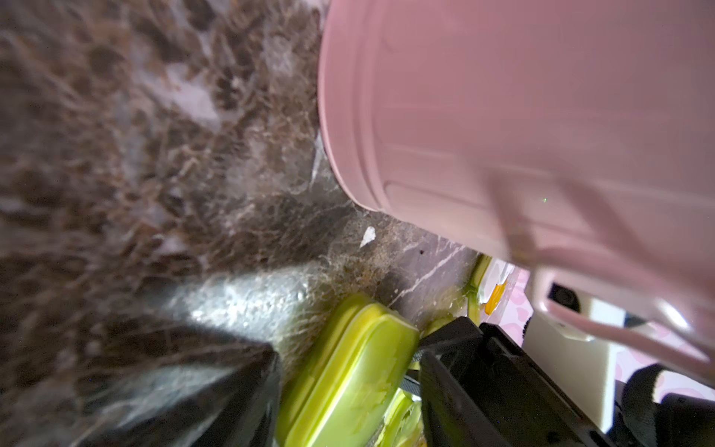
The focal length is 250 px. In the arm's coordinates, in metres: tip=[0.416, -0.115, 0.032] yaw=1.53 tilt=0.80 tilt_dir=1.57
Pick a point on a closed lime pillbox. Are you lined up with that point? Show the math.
Closed lime pillbox: at (349, 382)
Spot straight below the gripper: (333, 349)
Gap right in the picture ≈ 0.001 m
Gap up in the picture ≈ -0.013 m
Picture right, in the arm's axes = (cos(yaw), sin(yaw)) = (cos(1.53), sin(1.53)) = (0.041, 0.999)
Picture up, in the arm's axes = (-sin(yaw), cos(yaw)) = (-0.999, 0.041)
Move = gap right * picture right + gap up * picture up = 0.001 * (0.041, 0.999) + (-0.013) * (-0.999, 0.041) = (0.013, 0.000) m
Target = tip + move = (0.416, -0.115) + (0.013, 0.000) = (0.429, -0.115) m
Length of the move = sqrt(0.013^2 + 0.000^2) = 0.013 m
Lined up (within 0.02 m)? 0.013 < 0.02, so yes
